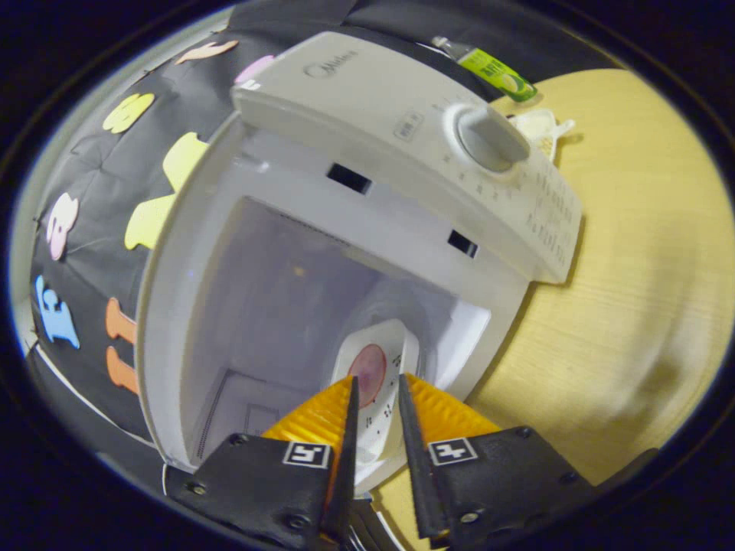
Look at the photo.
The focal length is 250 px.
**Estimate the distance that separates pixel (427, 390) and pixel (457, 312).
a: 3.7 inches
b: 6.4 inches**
a

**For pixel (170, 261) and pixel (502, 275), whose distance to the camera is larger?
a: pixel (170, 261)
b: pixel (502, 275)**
b

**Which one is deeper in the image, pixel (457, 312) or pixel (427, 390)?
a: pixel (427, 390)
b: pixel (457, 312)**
b

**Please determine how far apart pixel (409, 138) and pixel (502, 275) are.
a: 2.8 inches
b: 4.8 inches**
b

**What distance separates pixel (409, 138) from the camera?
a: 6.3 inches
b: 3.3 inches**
b

